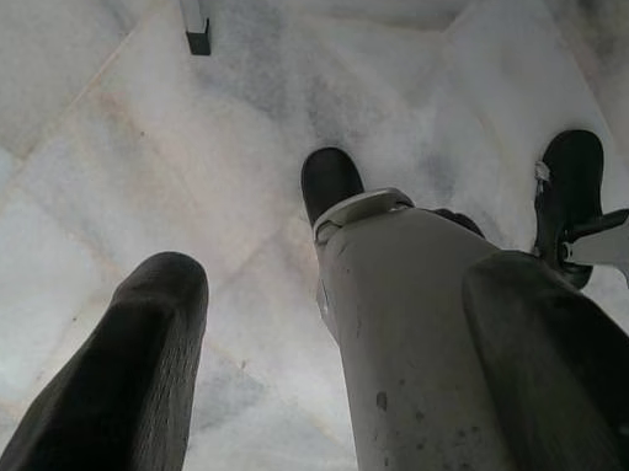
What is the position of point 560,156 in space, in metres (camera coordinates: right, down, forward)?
(0.277, -0.088, 0.569)

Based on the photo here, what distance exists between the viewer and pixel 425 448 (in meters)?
0.096

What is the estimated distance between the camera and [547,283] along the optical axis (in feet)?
0.279

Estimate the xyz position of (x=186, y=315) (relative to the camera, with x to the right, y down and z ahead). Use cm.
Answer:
(-2.1, 1.3, 8.4)

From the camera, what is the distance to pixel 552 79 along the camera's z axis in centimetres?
56.5

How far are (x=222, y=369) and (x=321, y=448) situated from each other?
0.549 ft

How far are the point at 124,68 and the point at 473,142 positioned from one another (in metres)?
0.395

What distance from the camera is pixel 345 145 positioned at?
570 mm

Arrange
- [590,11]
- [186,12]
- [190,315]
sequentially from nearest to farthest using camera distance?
[190,315] < [186,12] < [590,11]

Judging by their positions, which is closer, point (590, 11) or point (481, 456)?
point (481, 456)

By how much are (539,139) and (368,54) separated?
0.714ft

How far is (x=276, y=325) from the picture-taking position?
609mm

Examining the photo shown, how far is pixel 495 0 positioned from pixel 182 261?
56.1 centimetres

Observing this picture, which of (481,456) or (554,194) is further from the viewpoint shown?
(554,194)

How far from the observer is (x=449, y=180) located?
0.583 m

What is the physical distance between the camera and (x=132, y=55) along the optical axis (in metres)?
0.542

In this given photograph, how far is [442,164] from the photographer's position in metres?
0.579

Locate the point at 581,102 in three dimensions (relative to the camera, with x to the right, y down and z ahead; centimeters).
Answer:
(30.1, -15.0, 57.1)

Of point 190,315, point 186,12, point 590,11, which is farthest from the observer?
point 590,11

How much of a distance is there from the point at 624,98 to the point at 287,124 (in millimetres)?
381

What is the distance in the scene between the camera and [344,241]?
207 millimetres

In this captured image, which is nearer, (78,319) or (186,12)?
(186,12)
